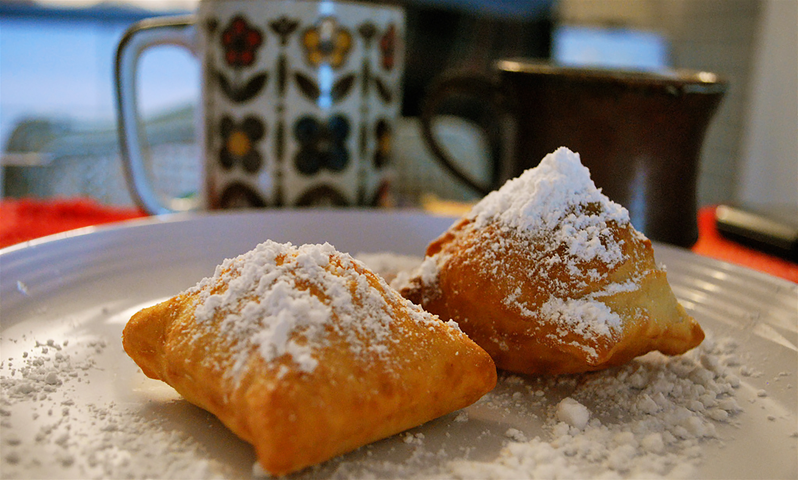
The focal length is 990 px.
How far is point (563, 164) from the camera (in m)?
0.271
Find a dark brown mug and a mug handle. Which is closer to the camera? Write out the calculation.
Dark brown mug: pixel (597, 128), depth ≈ 34.3 cm
Mug handle: pixel (130, 104), depth ≈ 38.8 cm
Comparison: 34.3 < 38.8
Answer: dark brown mug
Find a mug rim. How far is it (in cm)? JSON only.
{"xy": [620, 73], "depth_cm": 35.2}
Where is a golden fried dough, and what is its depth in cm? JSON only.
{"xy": [308, 353], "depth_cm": 22.5}
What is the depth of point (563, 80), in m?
0.340
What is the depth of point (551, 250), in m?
0.261
